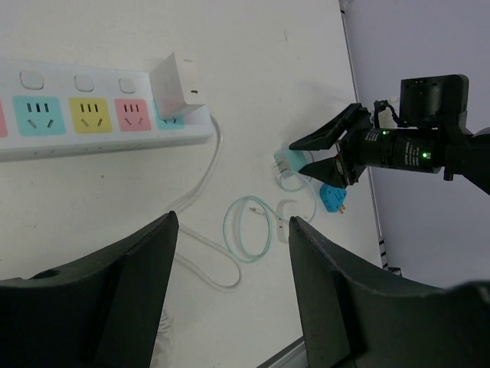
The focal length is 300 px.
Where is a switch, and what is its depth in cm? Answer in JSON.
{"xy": [31, 80], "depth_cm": 25.2}
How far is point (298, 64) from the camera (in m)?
0.575
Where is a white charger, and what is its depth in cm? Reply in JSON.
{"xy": [174, 80], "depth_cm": 29.5}
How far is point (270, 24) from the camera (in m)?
0.531
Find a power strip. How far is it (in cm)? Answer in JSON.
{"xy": [62, 110], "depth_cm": 26.5}
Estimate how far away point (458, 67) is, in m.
0.622
